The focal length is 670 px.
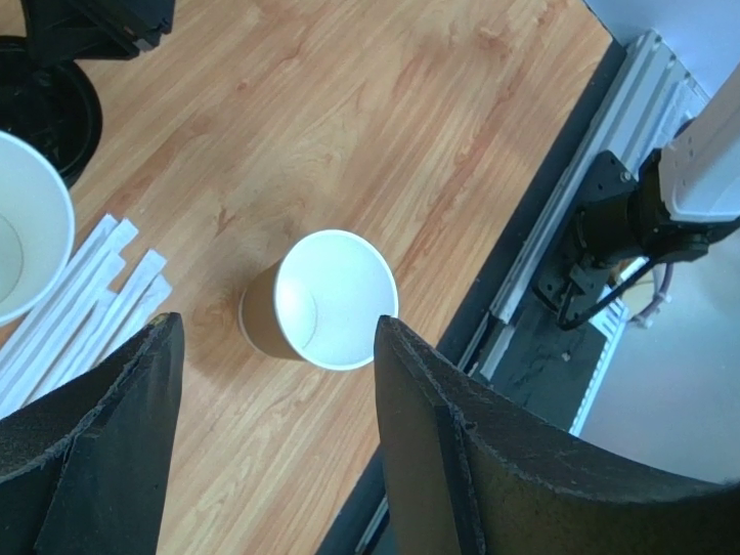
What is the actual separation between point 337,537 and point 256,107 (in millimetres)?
332

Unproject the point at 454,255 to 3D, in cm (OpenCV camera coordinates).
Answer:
(7.2, -2.0, 60.1)

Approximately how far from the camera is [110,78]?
450 millimetres

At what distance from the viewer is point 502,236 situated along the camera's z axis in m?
0.640

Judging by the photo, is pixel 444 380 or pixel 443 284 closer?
pixel 444 380

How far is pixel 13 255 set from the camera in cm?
33.4

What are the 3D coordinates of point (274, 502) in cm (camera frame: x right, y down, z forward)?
(-6.8, 15.8, 46.8)

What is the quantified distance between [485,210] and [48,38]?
0.416m

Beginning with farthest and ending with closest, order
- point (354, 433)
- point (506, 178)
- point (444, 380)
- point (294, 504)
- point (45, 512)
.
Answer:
1. point (506, 178)
2. point (354, 433)
3. point (294, 504)
4. point (444, 380)
5. point (45, 512)

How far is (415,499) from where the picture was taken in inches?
4.25

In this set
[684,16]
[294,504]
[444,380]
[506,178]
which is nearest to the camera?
[444,380]

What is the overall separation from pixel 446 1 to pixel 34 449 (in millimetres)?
660

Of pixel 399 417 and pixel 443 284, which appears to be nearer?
pixel 399 417

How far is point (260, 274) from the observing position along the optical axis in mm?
454

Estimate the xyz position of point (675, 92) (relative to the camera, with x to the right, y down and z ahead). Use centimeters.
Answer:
(36.0, -22.2, 83.7)

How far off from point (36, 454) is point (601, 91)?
78.9 cm

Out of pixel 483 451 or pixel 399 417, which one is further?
pixel 399 417

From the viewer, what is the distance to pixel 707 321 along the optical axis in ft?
2.557

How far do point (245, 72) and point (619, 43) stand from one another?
0.512 m

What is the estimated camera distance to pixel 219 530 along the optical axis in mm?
442

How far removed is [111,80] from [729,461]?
0.715m

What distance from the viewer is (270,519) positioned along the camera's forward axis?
0.464 metres

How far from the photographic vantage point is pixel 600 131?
740 millimetres
